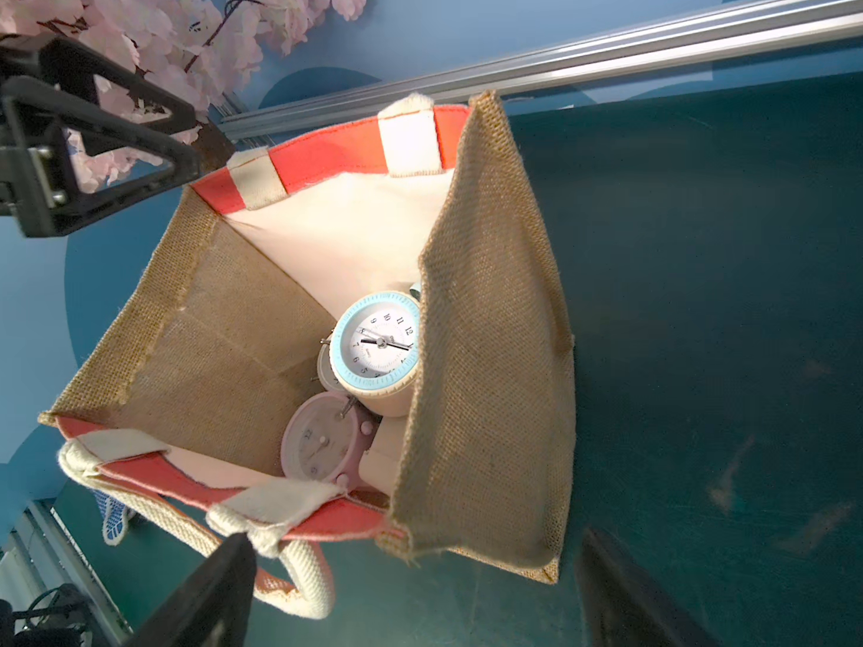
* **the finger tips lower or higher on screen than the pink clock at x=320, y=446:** lower
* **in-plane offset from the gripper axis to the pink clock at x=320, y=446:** left 7.6 centimetres, down 13.8 centimetres
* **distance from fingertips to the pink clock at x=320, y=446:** 26.0 centimetres
